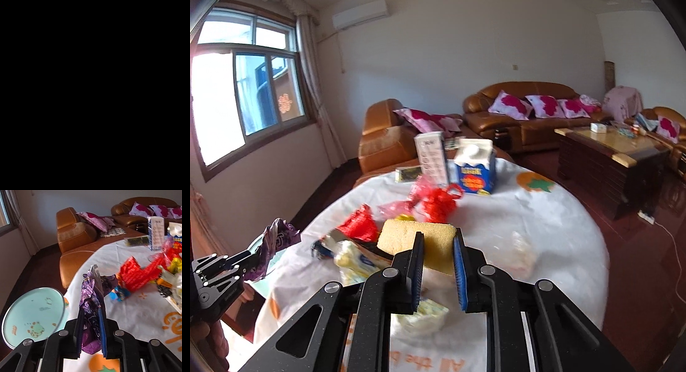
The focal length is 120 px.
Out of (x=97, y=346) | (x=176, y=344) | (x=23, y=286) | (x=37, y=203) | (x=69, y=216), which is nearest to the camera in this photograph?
(x=97, y=346)

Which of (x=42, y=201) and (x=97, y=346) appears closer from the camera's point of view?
(x=97, y=346)

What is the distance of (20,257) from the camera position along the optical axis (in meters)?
1.883

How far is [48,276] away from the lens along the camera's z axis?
1.749m

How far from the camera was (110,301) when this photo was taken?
248 millimetres

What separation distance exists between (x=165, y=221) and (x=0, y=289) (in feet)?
9.906

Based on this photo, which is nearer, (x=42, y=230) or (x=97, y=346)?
(x=97, y=346)

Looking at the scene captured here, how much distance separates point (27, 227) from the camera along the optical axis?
206.4cm

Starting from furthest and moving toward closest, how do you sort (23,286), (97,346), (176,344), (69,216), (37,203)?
(37,203) > (23,286) > (69,216) > (176,344) > (97,346)

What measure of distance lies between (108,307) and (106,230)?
1450mm

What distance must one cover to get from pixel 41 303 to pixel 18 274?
1.729 meters

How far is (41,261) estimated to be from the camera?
7.664ft

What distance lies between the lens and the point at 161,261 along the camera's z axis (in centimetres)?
22.9

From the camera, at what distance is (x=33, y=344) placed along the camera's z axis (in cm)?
6.5

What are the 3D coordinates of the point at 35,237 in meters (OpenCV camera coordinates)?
(-1.305, -1.028, 2.399)

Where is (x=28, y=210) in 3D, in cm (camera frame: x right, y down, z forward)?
(-140.4, -160.0, 202.0)

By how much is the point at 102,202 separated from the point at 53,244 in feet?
5.041

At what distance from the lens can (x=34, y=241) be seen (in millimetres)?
2307

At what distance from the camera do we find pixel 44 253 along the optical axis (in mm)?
2578

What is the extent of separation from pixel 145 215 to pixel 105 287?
2.361m

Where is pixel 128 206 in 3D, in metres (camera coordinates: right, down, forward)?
(0.816, -1.638, 2.102)

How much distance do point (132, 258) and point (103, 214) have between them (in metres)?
2.632
